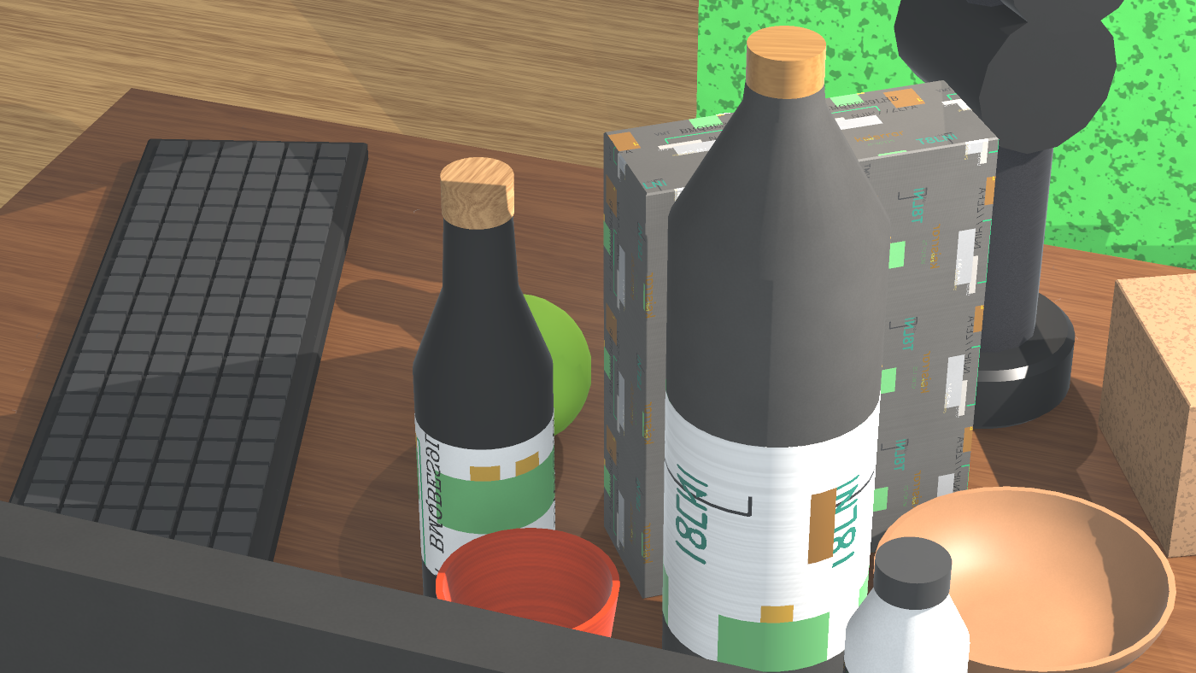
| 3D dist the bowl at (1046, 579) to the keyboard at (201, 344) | 0.45 metres |
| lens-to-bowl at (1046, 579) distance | 1.22 metres |
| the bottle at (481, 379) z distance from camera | 1.10 metres |
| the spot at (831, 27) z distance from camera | 2.41 metres |
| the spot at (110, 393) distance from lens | 1.33 metres |
